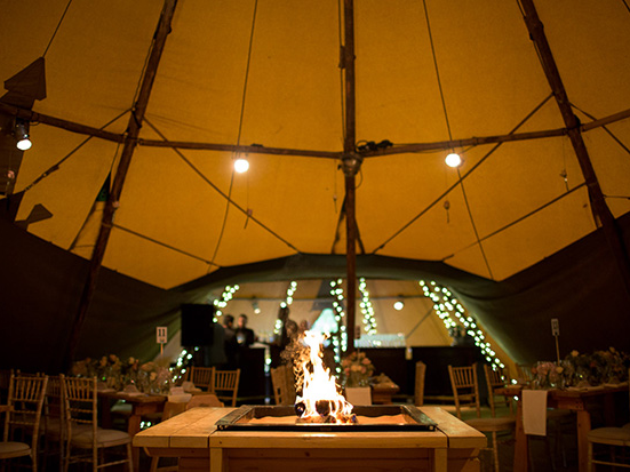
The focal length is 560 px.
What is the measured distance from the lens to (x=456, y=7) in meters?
5.25

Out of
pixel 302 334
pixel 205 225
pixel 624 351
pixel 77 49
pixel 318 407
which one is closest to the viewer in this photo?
pixel 318 407

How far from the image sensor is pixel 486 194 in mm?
6723

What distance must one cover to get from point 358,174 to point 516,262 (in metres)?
2.30

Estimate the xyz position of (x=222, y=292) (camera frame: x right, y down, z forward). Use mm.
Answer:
(-1802, 1091, 10869)

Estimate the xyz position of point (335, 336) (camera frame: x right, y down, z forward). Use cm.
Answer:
(39, 188, 1041)

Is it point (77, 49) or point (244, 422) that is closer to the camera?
point (244, 422)

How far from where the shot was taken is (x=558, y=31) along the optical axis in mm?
5143

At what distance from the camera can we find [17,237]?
18.5 feet

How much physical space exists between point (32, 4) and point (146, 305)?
402 cm

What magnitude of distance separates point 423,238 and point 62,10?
511 centimetres

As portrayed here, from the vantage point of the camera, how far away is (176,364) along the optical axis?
915 cm

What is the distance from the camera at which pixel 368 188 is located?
23.7 ft

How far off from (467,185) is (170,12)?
3.85 meters

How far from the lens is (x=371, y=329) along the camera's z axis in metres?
11.9

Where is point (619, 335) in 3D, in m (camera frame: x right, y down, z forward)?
(3.39, 1.11, 6.19)

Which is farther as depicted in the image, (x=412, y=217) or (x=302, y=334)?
(x=412, y=217)

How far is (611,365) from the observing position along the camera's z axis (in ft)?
17.9

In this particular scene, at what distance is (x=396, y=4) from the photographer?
5352mm

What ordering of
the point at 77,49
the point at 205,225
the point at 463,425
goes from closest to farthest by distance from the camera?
1. the point at 463,425
2. the point at 77,49
3. the point at 205,225

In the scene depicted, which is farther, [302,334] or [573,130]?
[573,130]

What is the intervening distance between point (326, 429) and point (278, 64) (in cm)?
439

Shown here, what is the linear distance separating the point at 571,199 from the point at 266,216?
376 cm
